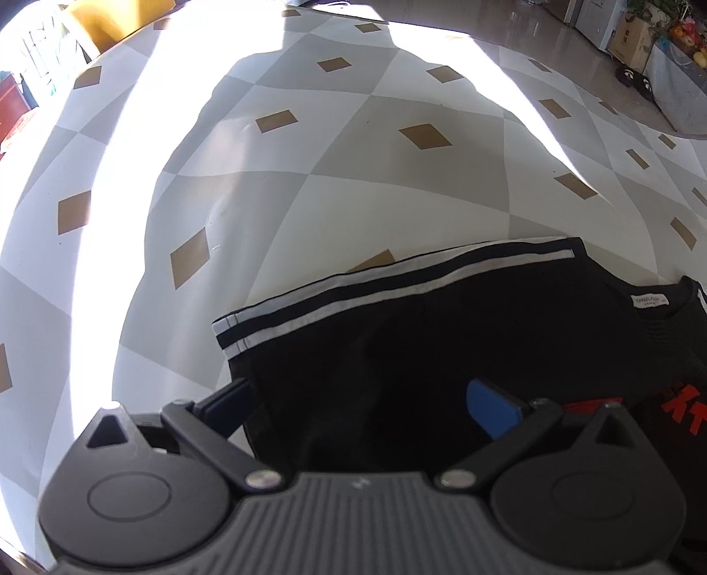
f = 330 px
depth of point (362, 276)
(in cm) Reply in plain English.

Seen from the camera, point (362, 276) lies at a depth of 20.7 cm.

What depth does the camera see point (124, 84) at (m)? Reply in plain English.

Point (124, 84) has a depth from the camera of 0.289 m.

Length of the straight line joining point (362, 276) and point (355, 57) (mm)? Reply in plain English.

Measured point to point, point (362, 276) and point (355, 57) are 420 mm apart.

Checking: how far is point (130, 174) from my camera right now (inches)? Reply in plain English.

The camera sees point (130, 174) at a depth of 10.9 in.

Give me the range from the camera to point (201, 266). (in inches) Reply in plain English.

In this image, the depth of point (201, 266) is roughly 9.5 in.

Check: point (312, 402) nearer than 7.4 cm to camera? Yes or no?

No.

